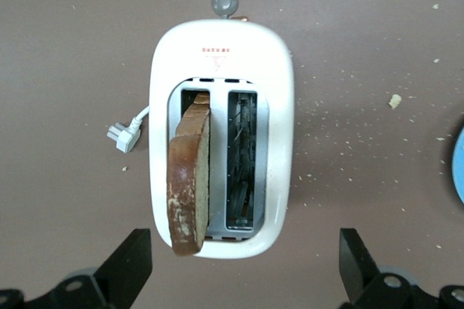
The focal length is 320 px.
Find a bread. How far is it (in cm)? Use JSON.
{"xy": [187, 165], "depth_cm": 21.3}
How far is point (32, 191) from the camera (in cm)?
46.5
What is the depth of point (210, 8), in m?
0.419
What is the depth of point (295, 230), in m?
0.463
